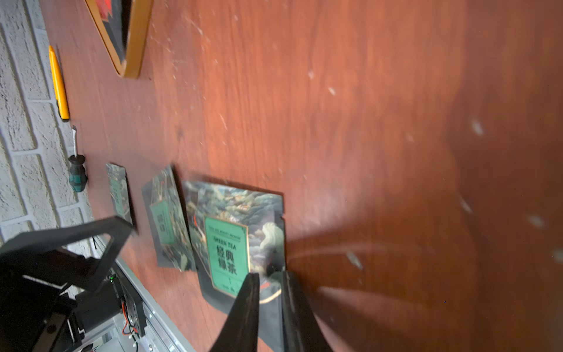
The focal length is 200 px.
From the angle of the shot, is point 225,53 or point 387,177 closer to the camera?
point 387,177

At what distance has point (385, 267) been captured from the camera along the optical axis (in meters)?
0.07

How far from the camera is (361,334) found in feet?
0.25

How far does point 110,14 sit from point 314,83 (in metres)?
0.16

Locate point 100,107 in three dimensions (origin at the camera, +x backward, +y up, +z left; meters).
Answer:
(-0.251, 0.077, 0.218)

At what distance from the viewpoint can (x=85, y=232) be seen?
0.14m

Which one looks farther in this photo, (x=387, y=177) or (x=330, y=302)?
(x=330, y=302)

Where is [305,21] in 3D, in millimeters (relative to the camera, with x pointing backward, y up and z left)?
(-68, 48, -12)

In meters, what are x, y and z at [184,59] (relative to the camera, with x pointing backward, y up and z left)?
(-0.116, 0.062, 0.052)

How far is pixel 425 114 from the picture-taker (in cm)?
5.2

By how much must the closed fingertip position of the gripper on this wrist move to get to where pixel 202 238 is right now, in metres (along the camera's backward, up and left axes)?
(-0.044, 0.007, 0.050)

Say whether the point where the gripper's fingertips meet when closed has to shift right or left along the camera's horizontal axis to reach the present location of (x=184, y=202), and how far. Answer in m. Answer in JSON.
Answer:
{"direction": "left", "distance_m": 0.066}

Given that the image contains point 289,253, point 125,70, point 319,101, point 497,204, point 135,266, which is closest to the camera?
point 497,204

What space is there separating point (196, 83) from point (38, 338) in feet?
0.69

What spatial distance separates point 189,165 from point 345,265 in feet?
0.36

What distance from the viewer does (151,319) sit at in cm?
29.0

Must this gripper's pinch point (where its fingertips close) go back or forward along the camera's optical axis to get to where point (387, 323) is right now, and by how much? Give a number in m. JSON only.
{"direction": "back", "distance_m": 0.026}

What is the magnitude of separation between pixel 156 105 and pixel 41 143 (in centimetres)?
62.0

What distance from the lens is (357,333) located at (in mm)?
77

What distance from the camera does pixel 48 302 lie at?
5.83 inches

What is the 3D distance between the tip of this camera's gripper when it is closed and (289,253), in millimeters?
18

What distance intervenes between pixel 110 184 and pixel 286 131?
1.029ft

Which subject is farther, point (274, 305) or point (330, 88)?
point (274, 305)

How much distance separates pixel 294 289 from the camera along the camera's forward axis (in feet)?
0.26

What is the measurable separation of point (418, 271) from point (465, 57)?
0.06 m

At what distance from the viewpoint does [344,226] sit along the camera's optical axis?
2.84 inches

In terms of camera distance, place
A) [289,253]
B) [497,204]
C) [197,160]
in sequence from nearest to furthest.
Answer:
1. [497,204]
2. [289,253]
3. [197,160]
